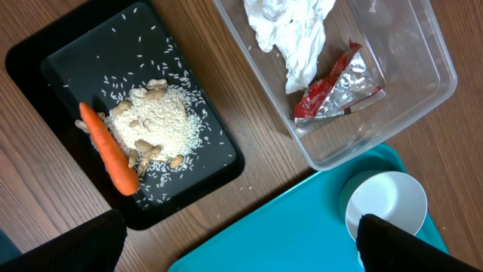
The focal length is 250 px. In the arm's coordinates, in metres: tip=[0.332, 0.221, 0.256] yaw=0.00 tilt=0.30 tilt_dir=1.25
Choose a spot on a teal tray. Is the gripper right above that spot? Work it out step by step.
Teal tray: at (290, 237)
Where the gripper would land: (224, 128)
Gap right in the picture ≈ 0.106 m
Gap up in the picture ≈ -0.176 m
Picture right, in the arm's axes = (cos(yaw), sin(yaw)) = (cos(0.00), sin(0.00)) = (1.000, 0.000)
Picture up, in the arm's axes = (-sin(yaw), cos(yaw)) = (0.000, 1.000)
Move = gap right × picture right + gap up × picture up = 0.106 × (1.000, 0.000) + (-0.176) × (0.000, 1.000) = (0.106, -0.176) m
Goal = tip + move = (0.332, 0.221) + (0.106, -0.176) = (0.438, 0.045) m
Distance to move = √(0.106² + (-0.176)²) = 0.205 m
Lined up (within 0.02 m)? 0.205 ≥ 0.02, so no
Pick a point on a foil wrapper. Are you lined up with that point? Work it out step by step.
Foil wrapper: at (343, 94)
Where the gripper would land: (224, 128)
Gap right in the picture ≈ 0.151 m
Gap up in the picture ≈ 0.050 m
Picture right, in the arm's axes = (cos(yaw), sin(yaw)) = (cos(0.00), sin(0.00)) = (1.000, 0.000)
Picture up, in the arm's axes = (-sin(yaw), cos(yaw)) = (0.000, 1.000)
Move = gap right × picture right + gap up × picture up = 0.151 × (1.000, 0.000) + 0.050 × (0.000, 1.000) = (0.151, 0.050) m
Goal = tip + move = (0.332, 0.221) + (0.151, 0.050) = (0.483, 0.271) m
Distance to move = √(0.151² + 0.050²) = 0.159 m
Lined up (within 0.02 m)? 0.159 ≥ 0.02, so no
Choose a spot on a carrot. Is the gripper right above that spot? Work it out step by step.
Carrot: at (123, 174)
Where the gripper would land: (224, 128)
Gap right in the picture ≈ -0.134 m
Gap up in the picture ≈ -0.058 m
Picture right, in the arm's axes = (cos(yaw), sin(yaw)) = (cos(0.00), sin(0.00)) = (1.000, 0.000)
Picture up, in the arm's axes = (-sin(yaw), cos(yaw)) = (0.000, 1.000)
Move = gap right × picture right + gap up × picture up = -0.134 × (1.000, 0.000) + (-0.058) × (0.000, 1.000) = (-0.134, -0.058) m
Goal = tip + move = (0.332, 0.221) + (-0.134, -0.058) = (0.198, 0.163) m
Distance to move = √((-0.134)² + (-0.058)²) = 0.146 m
Lined up (within 0.02 m)? 0.146 ≥ 0.02, so no
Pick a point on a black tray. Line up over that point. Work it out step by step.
Black tray: at (86, 48)
Where the gripper would land: (224, 128)
Gap right in the picture ≈ -0.178 m
Gap up in the picture ≈ 0.104 m
Picture right, in the arm's axes = (cos(yaw), sin(yaw)) = (cos(0.00), sin(0.00)) = (1.000, 0.000)
Picture up, in the arm's axes = (-sin(yaw), cos(yaw)) = (0.000, 1.000)
Move = gap right × picture right + gap up × picture up = -0.178 × (1.000, 0.000) + 0.104 × (0.000, 1.000) = (-0.178, 0.104) m
Goal = tip + move = (0.332, 0.221) + (-0.178, 0.104) = (0.154, 0.325) m
Distance to move = √((-0.178)² + 0.104²) = 0.206 m
Lined up to begin with (within 0.02 m)? 0.206 ≥ 0.02, so no
